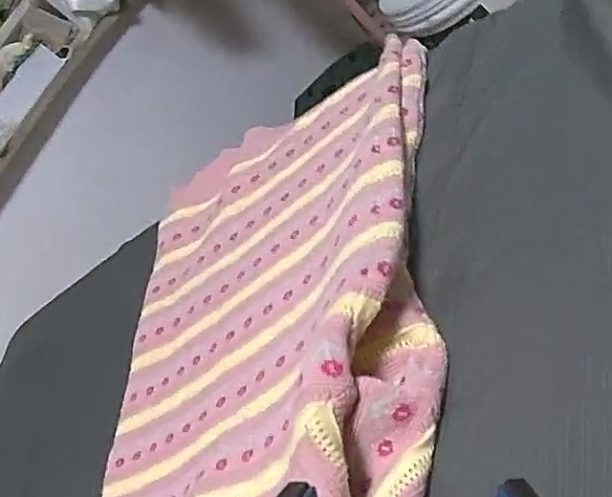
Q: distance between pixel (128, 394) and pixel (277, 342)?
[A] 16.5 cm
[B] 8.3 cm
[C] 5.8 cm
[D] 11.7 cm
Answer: A
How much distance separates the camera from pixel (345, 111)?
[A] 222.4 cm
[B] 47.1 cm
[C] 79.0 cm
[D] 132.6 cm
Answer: B
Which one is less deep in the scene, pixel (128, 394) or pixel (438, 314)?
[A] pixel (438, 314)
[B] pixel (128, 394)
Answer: A
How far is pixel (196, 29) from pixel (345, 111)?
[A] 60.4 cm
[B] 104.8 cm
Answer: B
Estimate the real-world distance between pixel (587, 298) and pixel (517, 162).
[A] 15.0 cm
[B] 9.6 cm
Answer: B
